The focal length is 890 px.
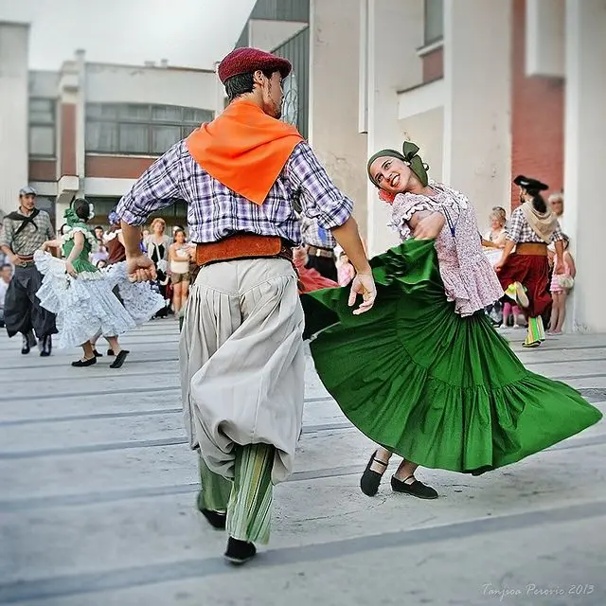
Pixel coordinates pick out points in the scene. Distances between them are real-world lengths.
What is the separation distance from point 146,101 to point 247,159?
66cm

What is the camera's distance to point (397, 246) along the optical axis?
3.02 m

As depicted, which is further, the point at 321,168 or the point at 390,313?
the point at 390,313

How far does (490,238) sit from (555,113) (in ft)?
19.7

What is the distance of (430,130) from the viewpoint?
4816 mm

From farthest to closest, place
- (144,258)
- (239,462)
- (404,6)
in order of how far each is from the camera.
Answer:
(404,6) → (144,258) → (239,462)

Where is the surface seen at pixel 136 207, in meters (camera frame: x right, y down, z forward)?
(-0.51, -0.29, 2.74)

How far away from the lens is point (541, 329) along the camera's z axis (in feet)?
26.2

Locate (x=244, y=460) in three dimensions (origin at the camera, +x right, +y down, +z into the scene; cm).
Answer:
(-16, 44, 248)

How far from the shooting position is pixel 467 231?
317 centimetres

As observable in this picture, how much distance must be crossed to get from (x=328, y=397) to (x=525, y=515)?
250 cm

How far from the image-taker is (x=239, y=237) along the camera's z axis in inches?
100

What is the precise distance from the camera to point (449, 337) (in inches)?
123

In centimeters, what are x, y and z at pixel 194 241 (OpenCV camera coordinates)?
(-32, -18, 264)

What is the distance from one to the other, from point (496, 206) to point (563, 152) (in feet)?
11.0

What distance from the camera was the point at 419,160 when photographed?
318cm

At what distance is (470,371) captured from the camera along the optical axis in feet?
10.2

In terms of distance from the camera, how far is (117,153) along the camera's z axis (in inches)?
107

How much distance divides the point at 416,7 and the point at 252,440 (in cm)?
350

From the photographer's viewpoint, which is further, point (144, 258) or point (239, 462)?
point (144, 258)

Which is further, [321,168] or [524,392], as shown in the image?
[524,392]

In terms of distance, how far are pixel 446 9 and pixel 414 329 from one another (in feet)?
5.61

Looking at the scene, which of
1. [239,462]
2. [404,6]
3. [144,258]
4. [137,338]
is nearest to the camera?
[239,462]
